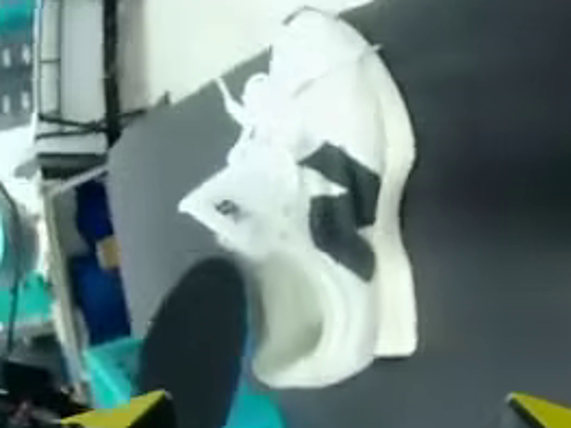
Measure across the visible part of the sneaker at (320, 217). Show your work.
True size ≈ 23.8 cm
Opposite edges: (256, 77), (384, 355)
Size in pixels = √((384 − 256)² + (355 − 77)²) = 306 px
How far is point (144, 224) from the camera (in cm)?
78.8
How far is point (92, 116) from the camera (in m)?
2.814
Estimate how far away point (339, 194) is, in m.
0.317
